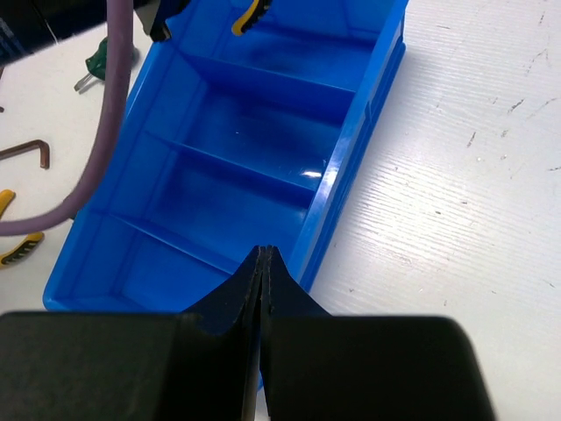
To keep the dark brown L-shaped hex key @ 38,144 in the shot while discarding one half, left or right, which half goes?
right

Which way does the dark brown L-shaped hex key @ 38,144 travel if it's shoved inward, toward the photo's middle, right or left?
right

